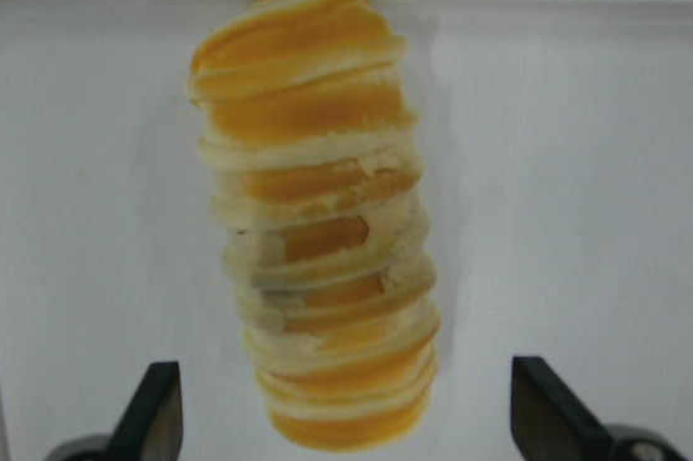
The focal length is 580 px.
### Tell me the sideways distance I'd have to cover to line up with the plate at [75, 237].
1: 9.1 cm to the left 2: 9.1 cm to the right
1: 9.1 cm to the left

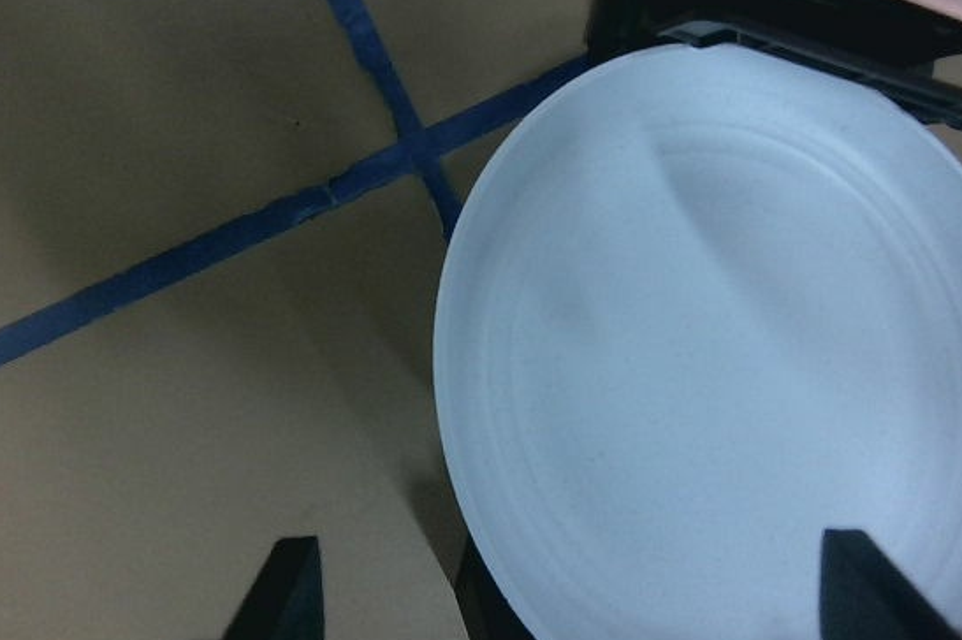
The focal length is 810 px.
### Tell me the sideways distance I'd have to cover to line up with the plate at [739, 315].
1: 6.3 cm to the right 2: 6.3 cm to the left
1: 6.3 cm to the right

